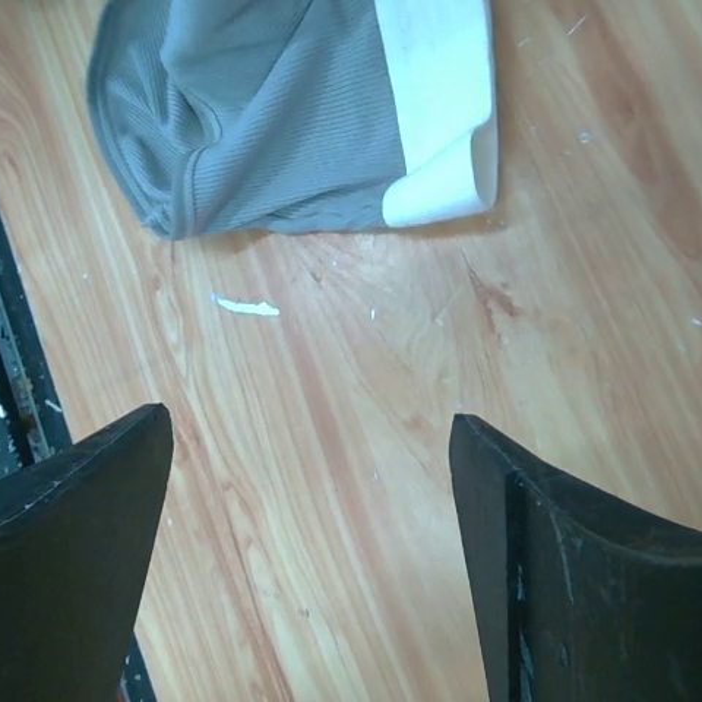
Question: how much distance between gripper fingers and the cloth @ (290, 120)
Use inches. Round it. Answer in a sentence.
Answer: The cloth @ (290, 120) lies roughly 5 in from the fingertips.

